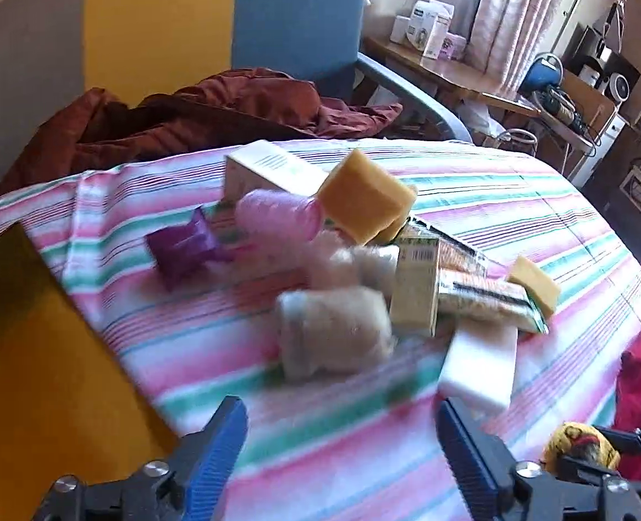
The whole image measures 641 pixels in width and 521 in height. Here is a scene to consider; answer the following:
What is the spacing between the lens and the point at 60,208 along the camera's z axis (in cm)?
29.4

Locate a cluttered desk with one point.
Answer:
(486, 80)

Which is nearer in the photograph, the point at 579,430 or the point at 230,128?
the point at 579,430

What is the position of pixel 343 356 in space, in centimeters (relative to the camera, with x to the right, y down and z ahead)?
(1.4, 6.2, 21.1)

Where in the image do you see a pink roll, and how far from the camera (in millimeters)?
(275,217), 252 millimeters

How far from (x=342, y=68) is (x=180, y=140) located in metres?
0.640

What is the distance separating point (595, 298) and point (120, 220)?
1.918 feet

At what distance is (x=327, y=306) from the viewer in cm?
20.7

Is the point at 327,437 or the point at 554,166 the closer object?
the point at 327,437

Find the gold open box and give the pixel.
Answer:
(8, 355)

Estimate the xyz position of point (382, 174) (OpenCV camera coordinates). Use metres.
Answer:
(0.042, -0.060, 0.226)

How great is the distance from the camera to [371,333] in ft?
0.681

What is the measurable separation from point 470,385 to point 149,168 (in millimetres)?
393

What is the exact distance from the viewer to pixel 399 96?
2.564 ft

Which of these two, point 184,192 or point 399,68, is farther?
point 399,68

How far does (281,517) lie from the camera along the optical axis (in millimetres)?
154

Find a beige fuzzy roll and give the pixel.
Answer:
(332, 330)

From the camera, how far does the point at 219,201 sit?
0.331 m

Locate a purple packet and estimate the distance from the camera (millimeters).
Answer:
(184, 248), 245 millimeters

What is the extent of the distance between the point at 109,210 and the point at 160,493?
0.325 m

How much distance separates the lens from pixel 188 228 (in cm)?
25.0

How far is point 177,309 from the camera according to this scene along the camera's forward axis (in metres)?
0.240

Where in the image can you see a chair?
[173,31]
